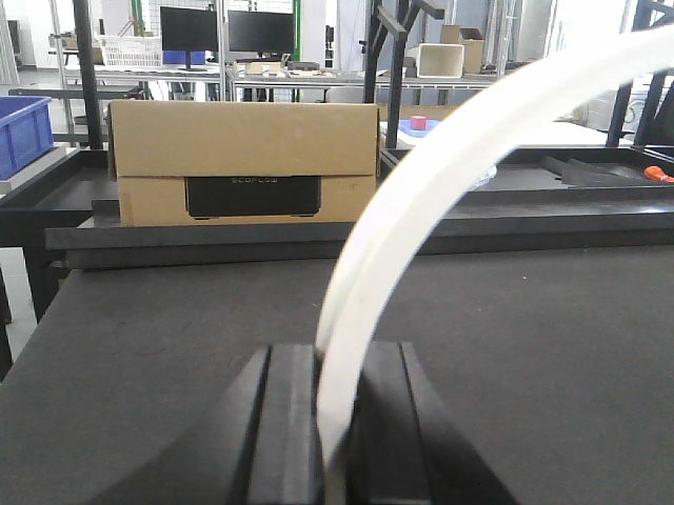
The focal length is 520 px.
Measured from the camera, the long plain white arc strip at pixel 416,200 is 3.4 inches away.
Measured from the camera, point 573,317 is 31.6 inches away.
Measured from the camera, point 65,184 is 60.7 inches away.
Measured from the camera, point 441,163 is 3.4 inches away.
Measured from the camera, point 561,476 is 20.3 inches away.
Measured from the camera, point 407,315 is 31.2 inches away.
